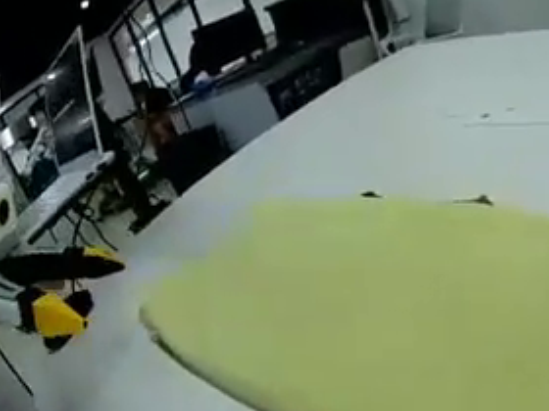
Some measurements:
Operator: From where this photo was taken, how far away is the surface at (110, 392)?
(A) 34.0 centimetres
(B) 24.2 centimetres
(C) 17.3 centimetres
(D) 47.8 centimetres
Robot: (A) 34.0 centimetres
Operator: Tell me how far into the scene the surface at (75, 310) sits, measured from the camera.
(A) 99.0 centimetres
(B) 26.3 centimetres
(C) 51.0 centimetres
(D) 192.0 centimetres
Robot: (C) 51.0 centimetres
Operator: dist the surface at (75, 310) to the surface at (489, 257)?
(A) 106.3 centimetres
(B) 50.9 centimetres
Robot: (B) 50.9 centimetres
